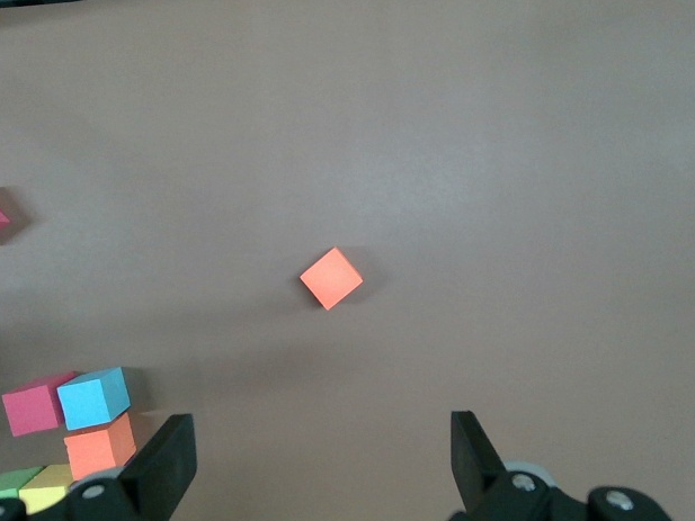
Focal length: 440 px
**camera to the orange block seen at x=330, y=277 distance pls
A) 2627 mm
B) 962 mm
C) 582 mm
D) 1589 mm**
C)

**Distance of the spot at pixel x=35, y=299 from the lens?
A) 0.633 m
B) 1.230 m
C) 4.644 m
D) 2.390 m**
A)

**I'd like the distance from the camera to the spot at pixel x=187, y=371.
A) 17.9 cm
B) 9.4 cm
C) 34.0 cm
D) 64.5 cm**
D)

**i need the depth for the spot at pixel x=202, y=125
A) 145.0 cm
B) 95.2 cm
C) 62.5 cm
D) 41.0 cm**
C)

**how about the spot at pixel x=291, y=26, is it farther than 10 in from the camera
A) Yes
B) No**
A)

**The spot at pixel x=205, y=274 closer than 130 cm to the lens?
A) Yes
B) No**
A)

